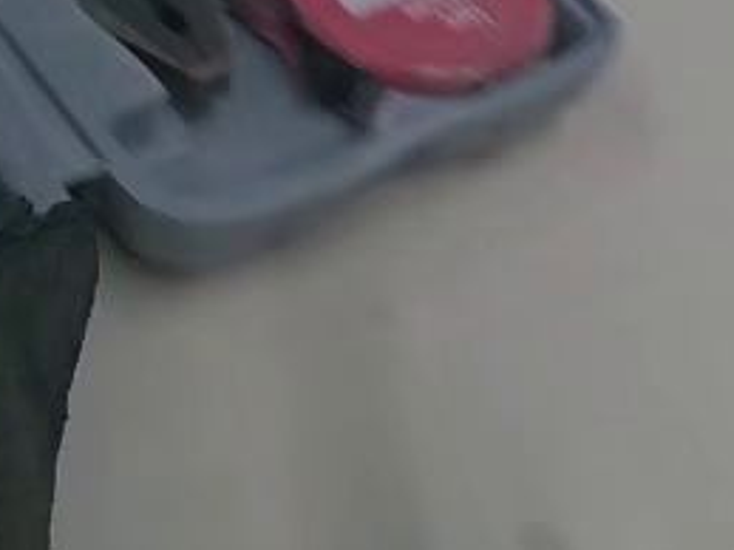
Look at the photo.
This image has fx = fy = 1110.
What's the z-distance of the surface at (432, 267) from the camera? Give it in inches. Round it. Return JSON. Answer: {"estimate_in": 8}
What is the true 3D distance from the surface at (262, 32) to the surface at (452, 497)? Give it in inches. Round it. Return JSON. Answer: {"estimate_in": 4}
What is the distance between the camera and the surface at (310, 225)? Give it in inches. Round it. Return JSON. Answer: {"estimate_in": 8}
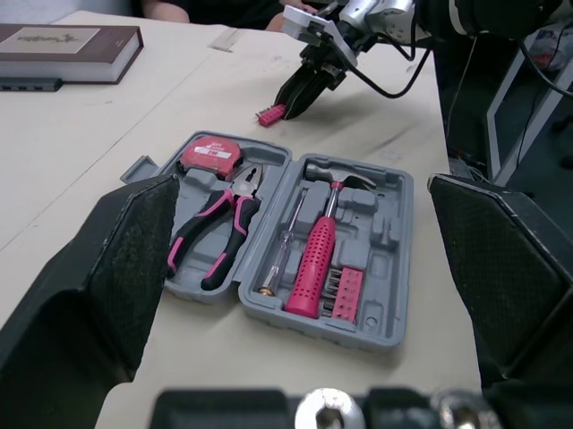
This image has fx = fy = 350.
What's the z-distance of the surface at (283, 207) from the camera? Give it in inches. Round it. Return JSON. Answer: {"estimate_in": 13}
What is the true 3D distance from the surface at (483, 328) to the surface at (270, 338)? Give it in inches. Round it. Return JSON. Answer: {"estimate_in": 8}
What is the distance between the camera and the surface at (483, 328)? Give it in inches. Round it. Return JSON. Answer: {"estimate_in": 3}
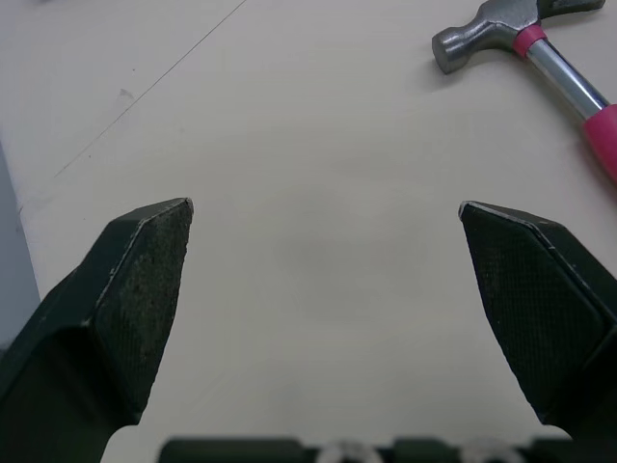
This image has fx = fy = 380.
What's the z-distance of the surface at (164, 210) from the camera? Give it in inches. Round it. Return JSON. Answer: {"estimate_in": 3}
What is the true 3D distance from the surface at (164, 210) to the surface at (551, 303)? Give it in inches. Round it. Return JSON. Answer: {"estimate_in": 3}
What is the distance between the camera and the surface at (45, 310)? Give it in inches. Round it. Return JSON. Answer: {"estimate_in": 2}
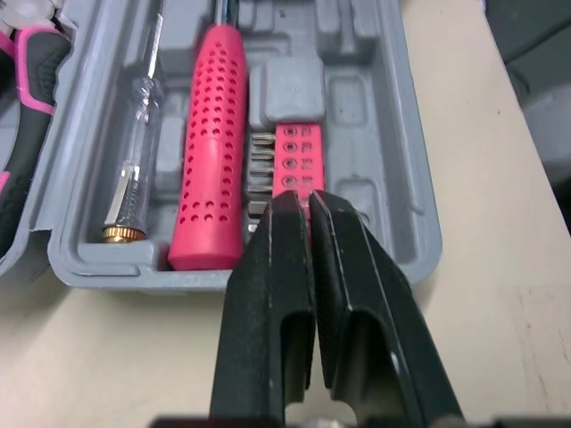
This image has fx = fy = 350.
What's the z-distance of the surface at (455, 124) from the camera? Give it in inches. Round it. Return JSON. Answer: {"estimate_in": 6}
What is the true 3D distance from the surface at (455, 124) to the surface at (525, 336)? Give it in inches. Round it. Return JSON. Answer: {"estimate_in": 3}
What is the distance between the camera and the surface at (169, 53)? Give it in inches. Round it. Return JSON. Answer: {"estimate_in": 6}
